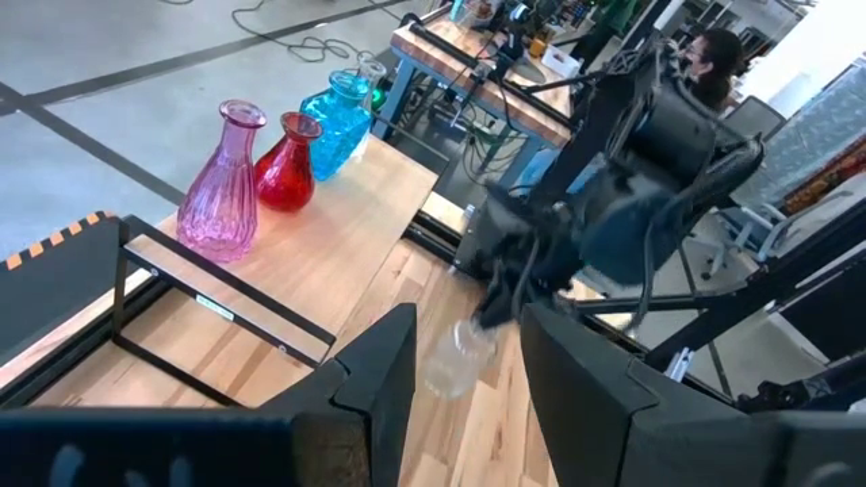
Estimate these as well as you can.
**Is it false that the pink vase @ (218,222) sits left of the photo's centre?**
no

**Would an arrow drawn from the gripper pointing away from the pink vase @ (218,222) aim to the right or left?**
right

